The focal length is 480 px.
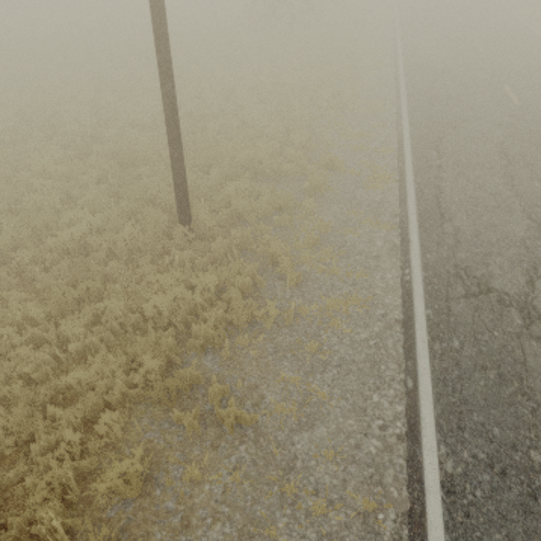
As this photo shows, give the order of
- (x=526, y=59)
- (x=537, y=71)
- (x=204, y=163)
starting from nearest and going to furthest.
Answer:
(x=204, y=163), (x=537, y=71), (x=526, y=59)

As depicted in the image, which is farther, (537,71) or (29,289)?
(537,71)

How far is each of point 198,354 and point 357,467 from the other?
9.40ft

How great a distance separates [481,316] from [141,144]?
10.6 meters

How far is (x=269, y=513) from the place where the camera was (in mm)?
5785

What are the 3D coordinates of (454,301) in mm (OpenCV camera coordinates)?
(3085, 481, 8379)

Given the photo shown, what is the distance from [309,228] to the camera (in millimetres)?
10537

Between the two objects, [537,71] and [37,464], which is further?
[537,71]

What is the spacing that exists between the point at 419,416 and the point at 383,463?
0.83 m

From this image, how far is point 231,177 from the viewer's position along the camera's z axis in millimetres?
12347

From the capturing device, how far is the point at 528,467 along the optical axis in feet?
19.8

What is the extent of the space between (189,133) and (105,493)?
11.8 meters

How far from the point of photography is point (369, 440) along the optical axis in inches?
257

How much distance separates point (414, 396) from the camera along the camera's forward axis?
273 inches

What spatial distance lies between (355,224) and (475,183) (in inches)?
132

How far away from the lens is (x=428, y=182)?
38.9 feet

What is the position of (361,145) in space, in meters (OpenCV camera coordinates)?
(2.65, -3.69, 13.98)

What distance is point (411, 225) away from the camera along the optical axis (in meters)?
10.3

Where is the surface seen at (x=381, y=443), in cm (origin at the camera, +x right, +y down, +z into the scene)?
(141, 218, 648)

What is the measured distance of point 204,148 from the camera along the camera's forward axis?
13506 mm

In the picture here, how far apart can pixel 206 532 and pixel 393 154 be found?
1085cm

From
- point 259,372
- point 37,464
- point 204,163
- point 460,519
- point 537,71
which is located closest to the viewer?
point 460,519

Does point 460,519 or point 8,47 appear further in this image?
point 8,47
